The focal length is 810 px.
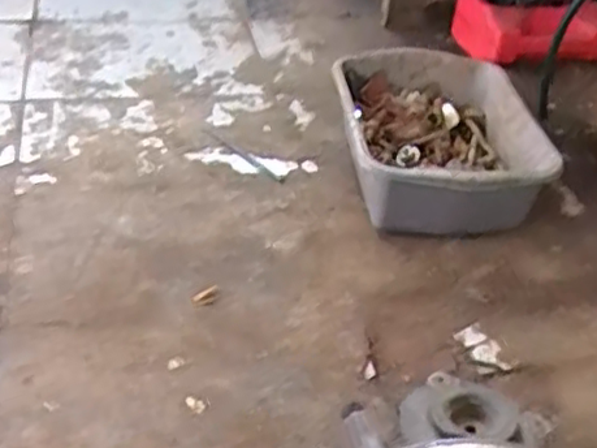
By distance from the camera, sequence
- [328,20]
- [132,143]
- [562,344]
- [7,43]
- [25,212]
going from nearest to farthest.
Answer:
[562,344] → [25,212] → [132,143] → [7,43] → [328,20]

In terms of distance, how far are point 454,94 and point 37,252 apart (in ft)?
1.947

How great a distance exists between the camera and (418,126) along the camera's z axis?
3.452 ft

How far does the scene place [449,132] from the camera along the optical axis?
1.064 m

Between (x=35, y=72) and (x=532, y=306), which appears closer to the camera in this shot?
(x=532, y=306)

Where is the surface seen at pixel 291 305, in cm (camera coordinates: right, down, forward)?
(-0.7, 9.1, 91.5)

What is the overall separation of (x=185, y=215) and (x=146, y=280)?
127 mm

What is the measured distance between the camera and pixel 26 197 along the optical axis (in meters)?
1.027

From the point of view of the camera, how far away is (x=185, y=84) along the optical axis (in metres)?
1.231

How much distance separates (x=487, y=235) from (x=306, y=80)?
0.424m

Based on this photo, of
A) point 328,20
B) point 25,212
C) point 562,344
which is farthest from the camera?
point 328,20

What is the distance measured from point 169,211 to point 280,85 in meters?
0.335

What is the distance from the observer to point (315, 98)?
1.235 meters

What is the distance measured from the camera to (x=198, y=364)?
0.844 m

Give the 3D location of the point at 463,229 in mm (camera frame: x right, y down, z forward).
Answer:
(201, 7, 996)

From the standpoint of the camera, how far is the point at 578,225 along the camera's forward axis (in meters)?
1.049

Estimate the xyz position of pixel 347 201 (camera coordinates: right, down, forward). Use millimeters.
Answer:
(64, -30, 1059)

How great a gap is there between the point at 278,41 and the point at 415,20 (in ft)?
0.766

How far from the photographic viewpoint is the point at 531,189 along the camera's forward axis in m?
0.968

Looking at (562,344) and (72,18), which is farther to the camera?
(72,18)

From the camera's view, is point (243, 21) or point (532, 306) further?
point (243, 21)

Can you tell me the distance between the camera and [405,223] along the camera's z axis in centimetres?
99.3

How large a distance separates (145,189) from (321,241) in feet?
0.819
